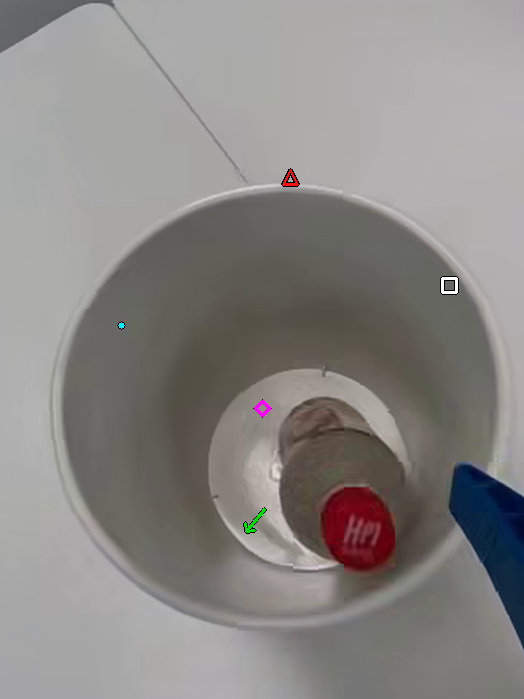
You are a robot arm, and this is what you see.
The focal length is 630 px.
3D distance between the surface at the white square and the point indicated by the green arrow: 250 mm.
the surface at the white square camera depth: 298 mm.
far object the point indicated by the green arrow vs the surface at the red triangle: The surface at the red triangle.
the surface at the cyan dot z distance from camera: 337 mm.
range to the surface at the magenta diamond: 490 mm.
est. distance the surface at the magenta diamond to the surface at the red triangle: 225 mm.
